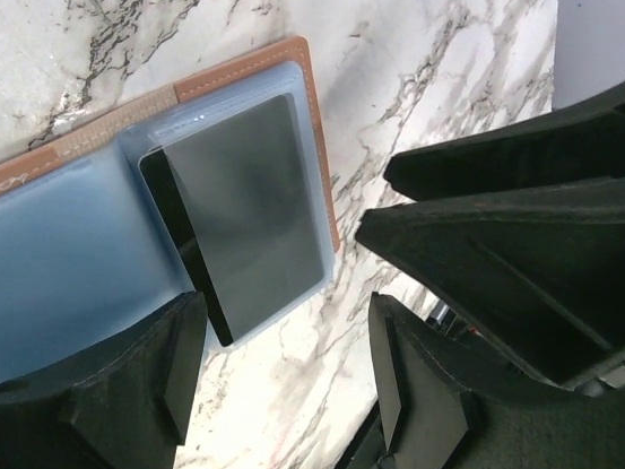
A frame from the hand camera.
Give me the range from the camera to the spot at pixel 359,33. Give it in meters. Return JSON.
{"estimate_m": 0.204}
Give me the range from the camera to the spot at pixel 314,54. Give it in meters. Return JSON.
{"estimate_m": 0.186}
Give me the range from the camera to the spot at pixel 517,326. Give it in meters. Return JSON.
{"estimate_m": 0.141}
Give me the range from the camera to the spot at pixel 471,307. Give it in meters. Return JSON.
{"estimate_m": 0.143}
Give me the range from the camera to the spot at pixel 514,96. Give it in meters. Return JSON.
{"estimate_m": 0.377}
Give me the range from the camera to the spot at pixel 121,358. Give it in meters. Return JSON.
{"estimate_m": 0.087}
